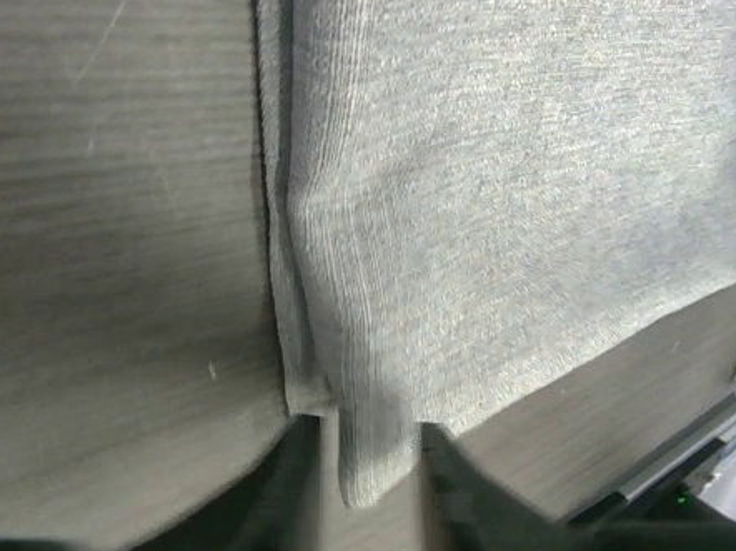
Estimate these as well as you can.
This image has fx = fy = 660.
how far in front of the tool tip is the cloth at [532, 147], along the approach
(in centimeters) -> approx. 6 cm
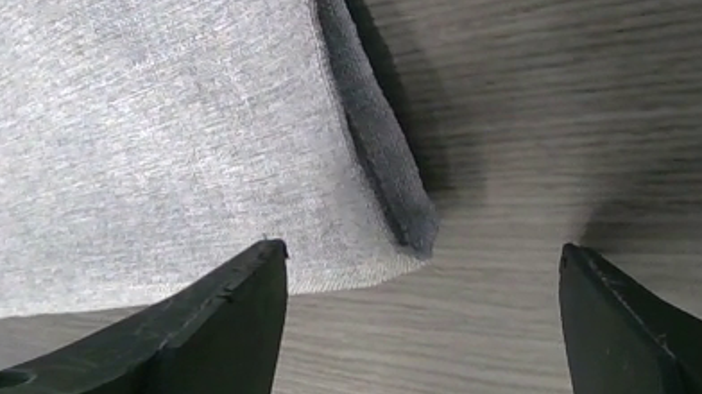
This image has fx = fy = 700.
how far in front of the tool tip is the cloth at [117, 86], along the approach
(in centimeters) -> approx. 6 cm
